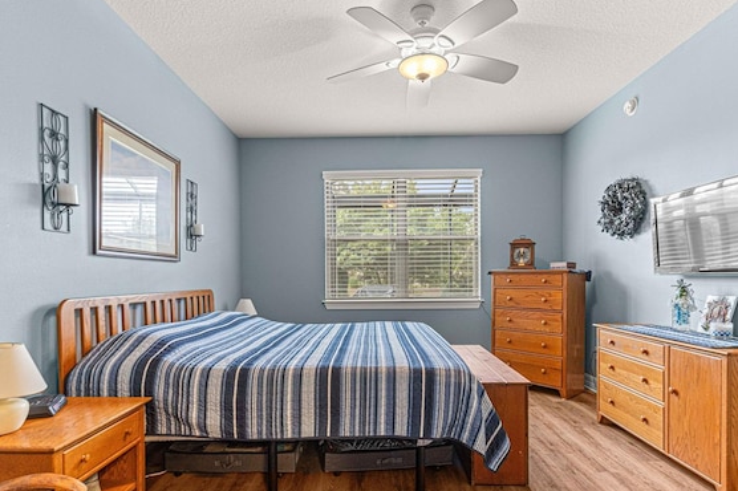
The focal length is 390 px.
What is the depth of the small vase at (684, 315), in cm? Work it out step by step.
Endpoints: (683, 299), (683, 329)
Actual size ≈ 20.3 cm
Apparent size = 329 − 299 = 30 px
Distance = focal length × actual size ÷ apparent size = 390 × 20.3 ÷ 30 = 263.9 cm
